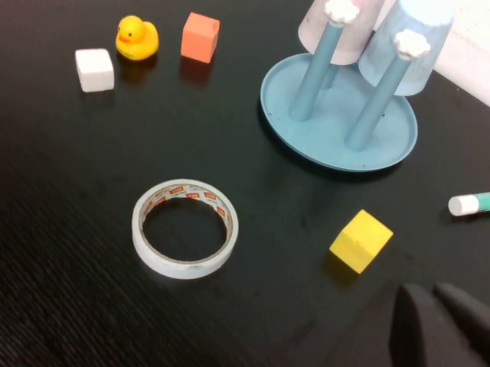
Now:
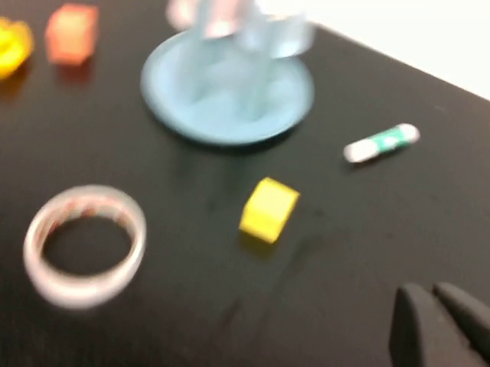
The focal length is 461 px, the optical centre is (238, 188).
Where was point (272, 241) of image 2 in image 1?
[359, 271]
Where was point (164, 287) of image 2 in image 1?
[244, 289]
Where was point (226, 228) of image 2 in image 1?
[312, 248]
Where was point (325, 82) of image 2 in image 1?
[433, 129]
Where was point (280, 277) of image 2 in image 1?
[359, 309]
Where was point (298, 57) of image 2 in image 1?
[410, 99]
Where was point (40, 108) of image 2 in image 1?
[161, 97]
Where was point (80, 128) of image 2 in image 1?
[193, 122]
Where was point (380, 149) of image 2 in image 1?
[481, 208]
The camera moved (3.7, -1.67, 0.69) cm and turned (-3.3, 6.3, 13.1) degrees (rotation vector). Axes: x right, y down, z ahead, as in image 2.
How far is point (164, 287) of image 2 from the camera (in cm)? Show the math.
In image 1: (244, 289)
Lens distortion: small
With the camera's turn undone = (244, 289) rotated by (3.3, -6.3, -13.1) degrees = (213, 264)
Disparity in x = 213 − 164 = 49 px
Pixels from centre = 213 − 238 = -25 px
Depth = (focal length × move right − pixels from centre × move ahead) ÷ disparity = (461 × 3.7 − (-25) × 0.69) ÷ 49 = (1705.7 − (-17.25)) ÷ 49 = 1722.95 ÷ 49 = 35.2 cm
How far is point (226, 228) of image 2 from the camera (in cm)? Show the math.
In image 1: (312, 248)
Lens distortion: small
With the camera's turn undone = (312, 248) rotated by (3.3, -6.3, -13.1) degrees = (269, 209)
Disparity in x = 269 − 226 = 43 px
Pixels from centre = 269 − 238 = 31 px
Depth = (focal length × move right − pixels from centre × move ahead) ÷ disparity = (461 × 3.7 − 31 × 0.69) ÷ 43 = (1705.7 − 21.39) ÷ 43 = 1684.31 ÷ 43 = 39.2 cm
